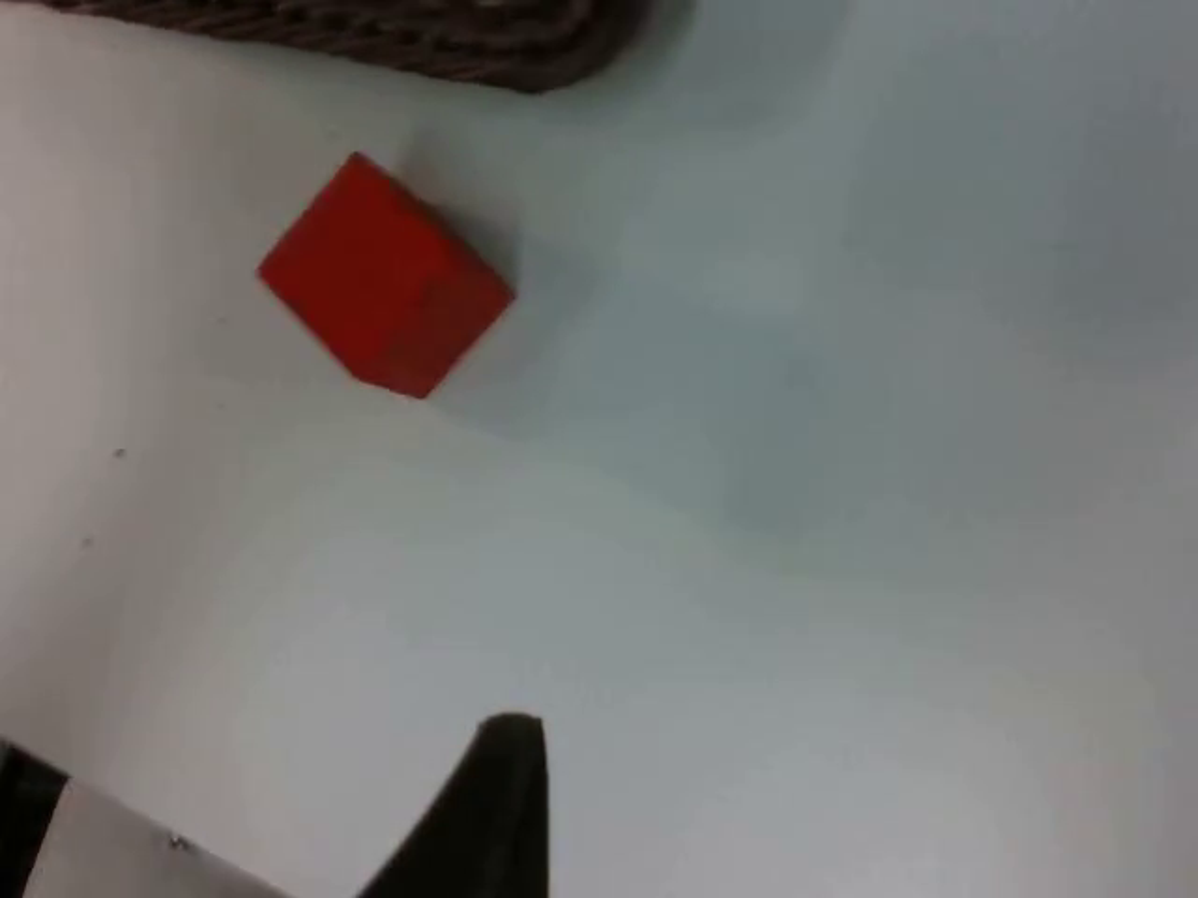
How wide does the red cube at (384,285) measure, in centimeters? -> 6.4 cm
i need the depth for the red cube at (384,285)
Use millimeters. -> 339 mm
